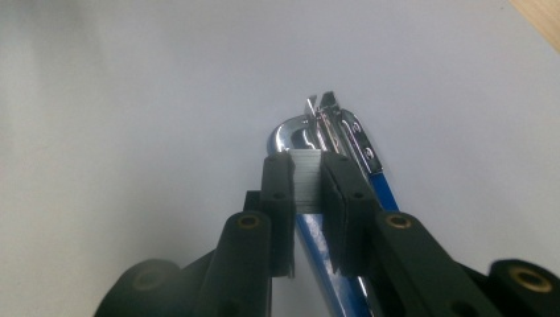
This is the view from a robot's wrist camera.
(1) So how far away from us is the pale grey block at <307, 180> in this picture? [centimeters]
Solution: 9.4cm
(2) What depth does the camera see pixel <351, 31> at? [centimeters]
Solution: 22.1cm
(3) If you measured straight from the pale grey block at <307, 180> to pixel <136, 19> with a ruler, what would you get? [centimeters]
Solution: 20.8cm
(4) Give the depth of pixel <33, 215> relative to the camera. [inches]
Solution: 6.2in
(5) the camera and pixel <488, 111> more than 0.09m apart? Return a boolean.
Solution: true
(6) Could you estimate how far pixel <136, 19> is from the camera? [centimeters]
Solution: 22.1cm
